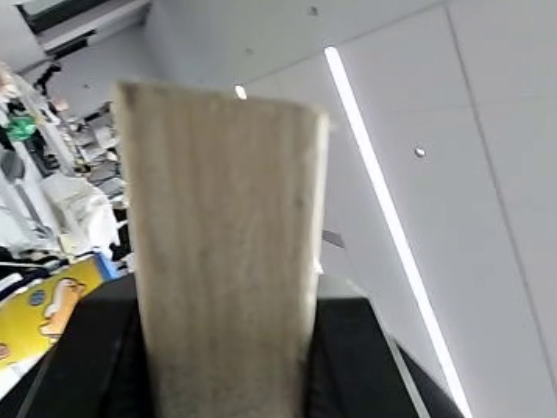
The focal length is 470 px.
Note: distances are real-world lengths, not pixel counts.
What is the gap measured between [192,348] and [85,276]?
1.757 feet

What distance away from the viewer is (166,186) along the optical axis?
0.202 ft

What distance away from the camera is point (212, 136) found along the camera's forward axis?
0.201 ft

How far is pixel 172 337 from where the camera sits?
67mm

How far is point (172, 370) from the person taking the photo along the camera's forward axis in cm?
6.9

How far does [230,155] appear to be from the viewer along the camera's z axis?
0.202ft

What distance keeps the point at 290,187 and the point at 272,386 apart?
1.21 inches

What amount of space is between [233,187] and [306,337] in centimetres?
2.5

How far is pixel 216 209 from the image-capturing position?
63 millimetres

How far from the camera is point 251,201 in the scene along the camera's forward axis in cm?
6.3

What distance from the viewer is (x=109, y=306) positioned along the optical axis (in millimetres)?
73

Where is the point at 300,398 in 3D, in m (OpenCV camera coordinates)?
(0.003, 0.029, 0.072)

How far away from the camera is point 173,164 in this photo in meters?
0.061

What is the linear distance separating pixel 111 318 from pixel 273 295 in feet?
0.086

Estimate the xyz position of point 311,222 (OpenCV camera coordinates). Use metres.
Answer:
(0.004, 0.002, 0.065)

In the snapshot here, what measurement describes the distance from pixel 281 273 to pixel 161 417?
0.031 metres

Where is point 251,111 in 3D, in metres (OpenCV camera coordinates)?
(-0.003, -0.012, 0.061)
